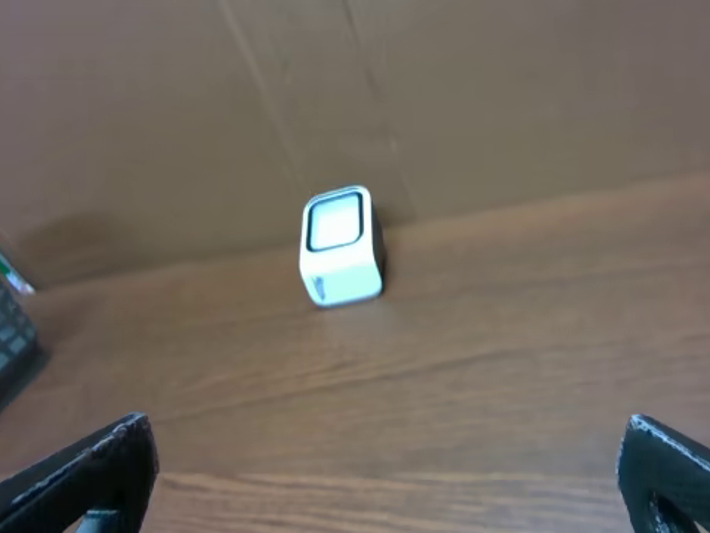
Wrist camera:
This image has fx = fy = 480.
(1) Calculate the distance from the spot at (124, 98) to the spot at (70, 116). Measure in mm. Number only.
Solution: 105
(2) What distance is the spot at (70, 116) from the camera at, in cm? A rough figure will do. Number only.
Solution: 72
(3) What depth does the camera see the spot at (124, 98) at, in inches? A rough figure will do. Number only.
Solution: 27
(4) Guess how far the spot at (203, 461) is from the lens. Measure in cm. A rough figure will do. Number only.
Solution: 45
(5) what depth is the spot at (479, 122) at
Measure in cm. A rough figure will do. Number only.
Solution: 57
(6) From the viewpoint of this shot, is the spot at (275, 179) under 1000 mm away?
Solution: Yes.
